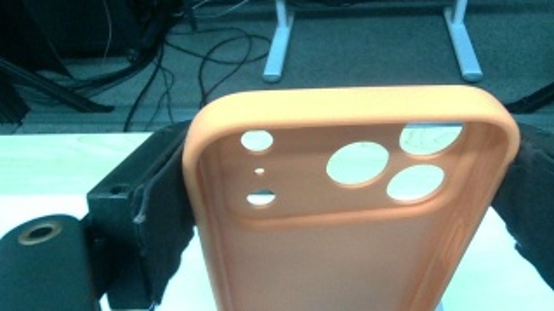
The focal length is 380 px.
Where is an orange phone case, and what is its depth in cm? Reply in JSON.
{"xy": [332, 258], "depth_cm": 10.5}
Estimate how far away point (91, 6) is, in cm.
134.1
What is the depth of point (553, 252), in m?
0.075
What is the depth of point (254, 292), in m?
0.116
